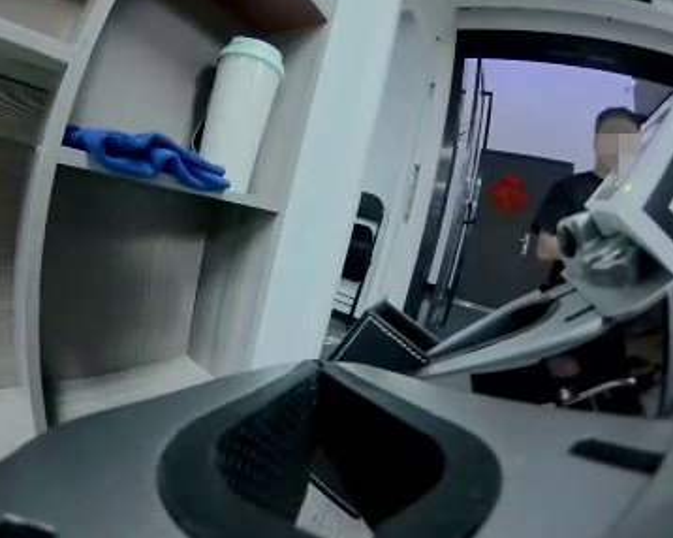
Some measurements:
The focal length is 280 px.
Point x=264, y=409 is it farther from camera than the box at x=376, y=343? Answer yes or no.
no
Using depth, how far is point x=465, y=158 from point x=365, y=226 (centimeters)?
about 100.2 cm
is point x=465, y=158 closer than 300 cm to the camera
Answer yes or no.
yes
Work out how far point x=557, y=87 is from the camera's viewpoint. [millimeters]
about 2819 mm
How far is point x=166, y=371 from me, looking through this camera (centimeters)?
about 37.8 cm
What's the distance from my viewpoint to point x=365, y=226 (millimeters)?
about 1969 mm
